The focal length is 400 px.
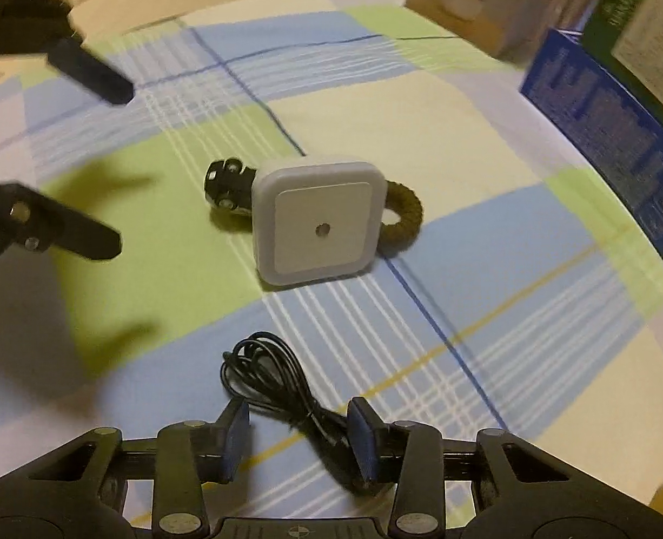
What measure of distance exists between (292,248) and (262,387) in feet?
0.220

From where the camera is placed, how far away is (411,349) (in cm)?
20.5

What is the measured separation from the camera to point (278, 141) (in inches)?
10.41

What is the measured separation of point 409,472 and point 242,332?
0.135 metres

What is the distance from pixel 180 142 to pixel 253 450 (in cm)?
19.9

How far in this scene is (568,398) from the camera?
0.206 metres

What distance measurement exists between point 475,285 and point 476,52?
32.5 centimetres

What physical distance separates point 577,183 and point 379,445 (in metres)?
0.329

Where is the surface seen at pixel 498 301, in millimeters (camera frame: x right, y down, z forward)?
(102, 17, 231)

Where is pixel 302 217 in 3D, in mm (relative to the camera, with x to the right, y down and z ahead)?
(-13, -24, 186)

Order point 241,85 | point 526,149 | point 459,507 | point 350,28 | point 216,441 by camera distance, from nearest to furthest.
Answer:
point 216,441 → point 459,507 → point 241,85 → point 526,149 → point 350,28

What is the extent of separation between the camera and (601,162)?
1.063ft

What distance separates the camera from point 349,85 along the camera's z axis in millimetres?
313

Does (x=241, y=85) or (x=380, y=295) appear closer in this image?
(x=380, y=295)

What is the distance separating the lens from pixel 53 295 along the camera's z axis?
180 mm

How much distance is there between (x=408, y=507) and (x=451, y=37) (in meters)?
0.491

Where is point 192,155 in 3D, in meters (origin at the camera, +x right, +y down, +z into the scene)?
(-0.089, -0.076, 0.246)

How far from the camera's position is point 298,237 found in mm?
191

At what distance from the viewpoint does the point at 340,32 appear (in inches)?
14.34

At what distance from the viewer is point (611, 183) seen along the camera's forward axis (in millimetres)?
322

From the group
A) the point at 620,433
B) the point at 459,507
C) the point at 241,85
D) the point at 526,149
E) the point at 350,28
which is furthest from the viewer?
the point at 350,28

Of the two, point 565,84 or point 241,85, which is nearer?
point 241,85

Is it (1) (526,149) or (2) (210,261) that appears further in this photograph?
(1) (526,149)
